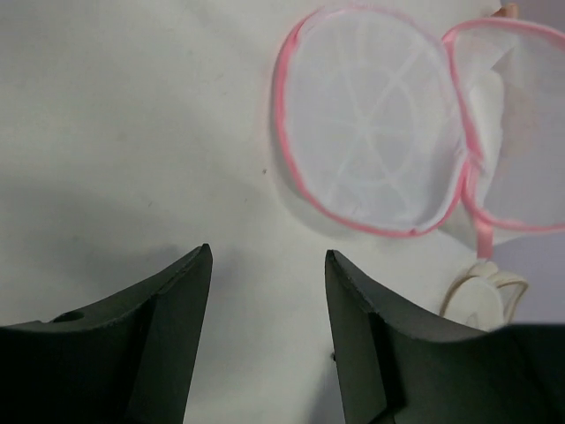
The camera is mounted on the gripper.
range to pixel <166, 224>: 171 mm
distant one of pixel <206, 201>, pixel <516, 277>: pixel <516, 277>
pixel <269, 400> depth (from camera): 246 mm
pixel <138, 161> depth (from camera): 157 mm
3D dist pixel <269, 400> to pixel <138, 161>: 190 mm
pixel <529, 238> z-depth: 661 mm
